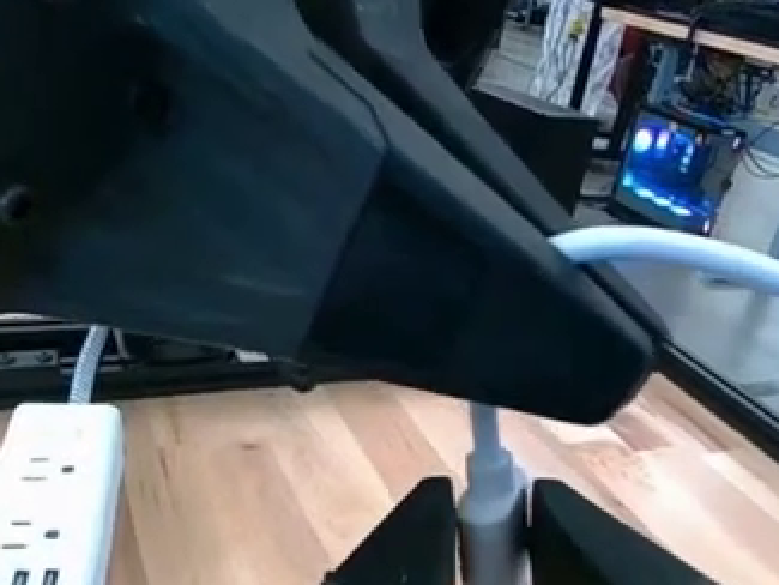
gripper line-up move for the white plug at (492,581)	left 2 mm, down 4 mm
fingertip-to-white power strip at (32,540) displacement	left 161 mm, down 107 mm, forward 159 mm
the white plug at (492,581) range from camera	100 mm
